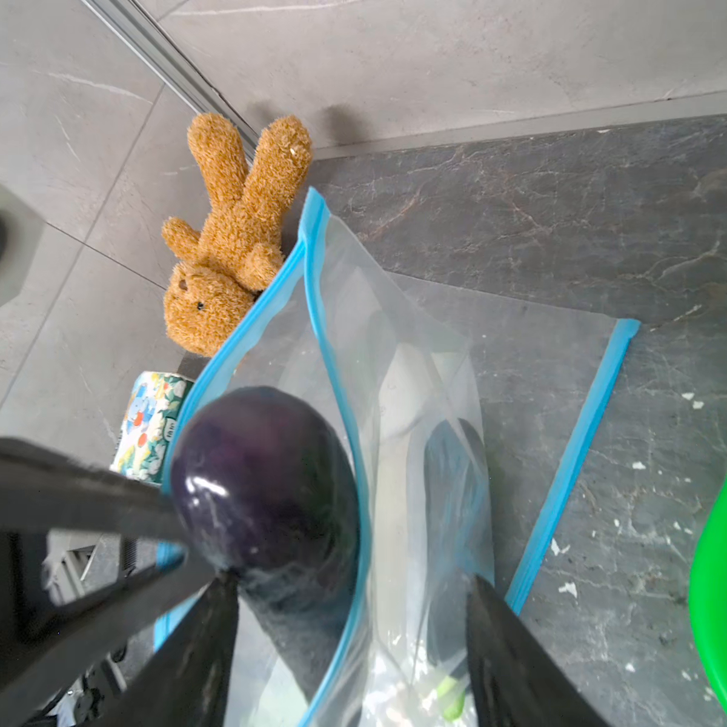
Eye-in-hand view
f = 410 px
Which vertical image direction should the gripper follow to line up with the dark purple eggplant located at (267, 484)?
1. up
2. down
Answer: 1. up
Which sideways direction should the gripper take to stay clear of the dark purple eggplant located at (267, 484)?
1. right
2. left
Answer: 1. right
